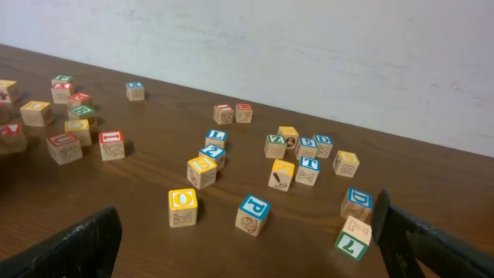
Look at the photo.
Input: Turn the image upside down: which of the green block seen at [349, 244] or the red-lettered cube seen at [112, 147] would now appear higher?
Output: The green block.
Input: Suppose the red-lettered cube seen at [112, 147] stays put and the green block seen at [349, 244] is blown away from it. Would the green block seen at [349, 244] drift to the right in the photo?
Output: Yes.
Input: To touch the green block seen at [349, 244] and then the numbered cube seen at [252, 211], should the gripper travel to the left or right?
Output: Left.
Input: To guide a person at the camera from the red-lettered cube seen at [112, 147] to the numbered cube seen at [252, 211], do I say go left or right?
Output: Right.
